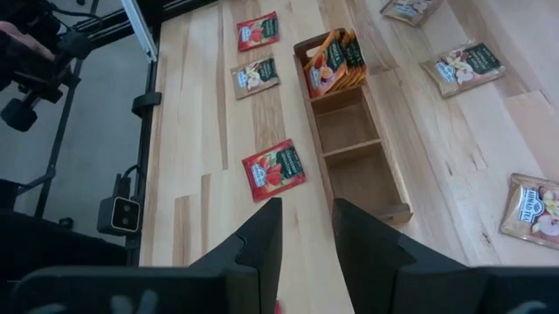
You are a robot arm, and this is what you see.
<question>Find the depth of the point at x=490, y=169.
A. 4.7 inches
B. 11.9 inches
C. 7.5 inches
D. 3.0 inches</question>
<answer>B. 11.9 inches</answer>
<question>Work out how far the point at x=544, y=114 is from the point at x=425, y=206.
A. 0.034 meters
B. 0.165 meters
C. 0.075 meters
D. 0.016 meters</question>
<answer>B. 0.165 meters</answer>
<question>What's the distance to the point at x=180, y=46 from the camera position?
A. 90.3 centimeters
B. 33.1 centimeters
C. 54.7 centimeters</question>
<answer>C. 54.7 centimeters</answer>
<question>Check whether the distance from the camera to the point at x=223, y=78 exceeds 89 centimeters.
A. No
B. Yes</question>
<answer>A. No</answer>
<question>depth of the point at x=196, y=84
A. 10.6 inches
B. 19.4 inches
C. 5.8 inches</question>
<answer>B. 19.4 inches</answer>
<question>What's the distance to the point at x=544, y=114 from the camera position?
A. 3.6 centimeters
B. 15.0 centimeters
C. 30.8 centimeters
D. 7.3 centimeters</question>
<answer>C. 30.8 centimeters</answer>
